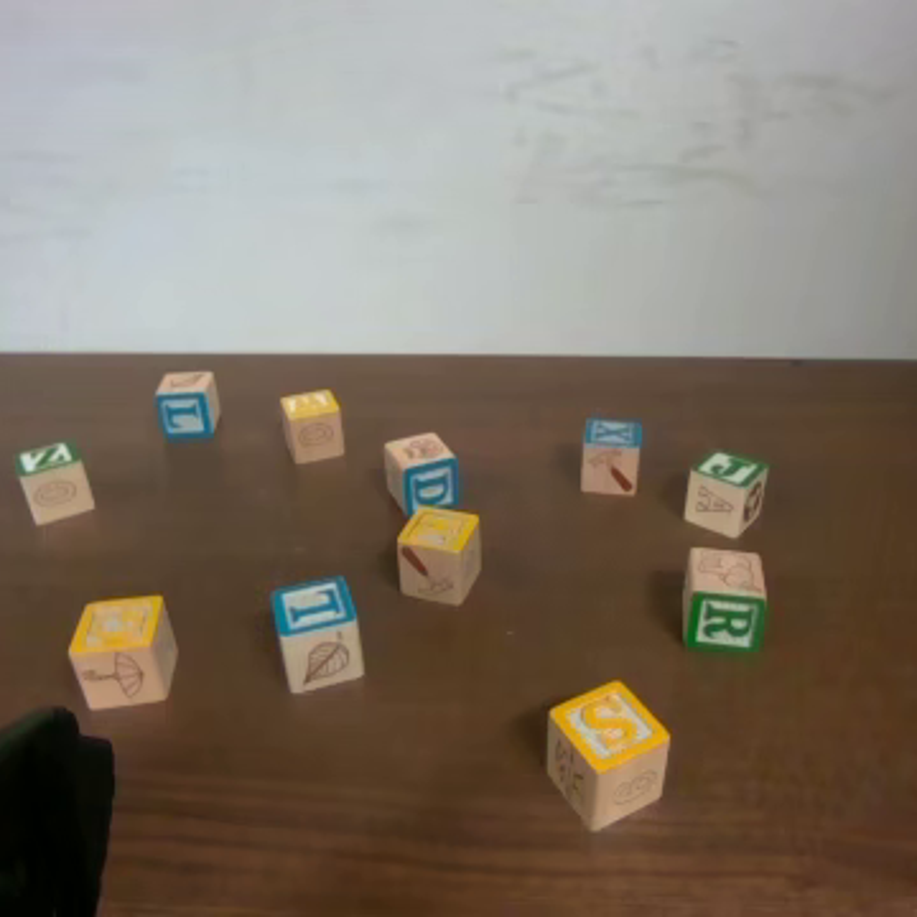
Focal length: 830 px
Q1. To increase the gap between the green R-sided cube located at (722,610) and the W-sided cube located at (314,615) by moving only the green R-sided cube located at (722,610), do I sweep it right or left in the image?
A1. right

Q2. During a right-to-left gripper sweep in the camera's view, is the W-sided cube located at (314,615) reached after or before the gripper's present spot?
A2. after

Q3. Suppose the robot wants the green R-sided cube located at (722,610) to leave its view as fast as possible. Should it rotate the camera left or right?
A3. left

